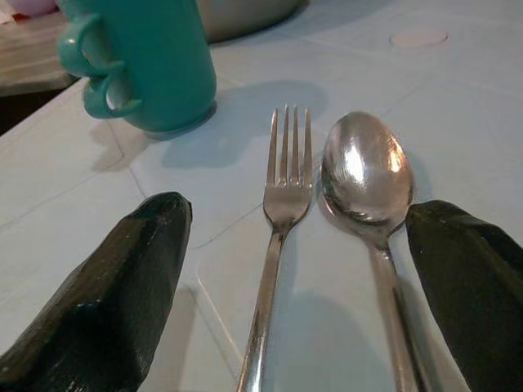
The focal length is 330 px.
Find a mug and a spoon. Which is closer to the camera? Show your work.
Mug: at (142, 53), depth ≈ 19.3 cm
Spoon: at (368, 180), depth ≈ 13.8 cm
Comparison: 13.8 < 19.3
Closer: spoon
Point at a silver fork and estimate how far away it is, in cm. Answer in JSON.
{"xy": [288, 195], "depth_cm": 16.4}
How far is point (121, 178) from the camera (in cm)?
20.9
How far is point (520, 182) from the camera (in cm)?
15.1
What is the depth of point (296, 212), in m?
0.155
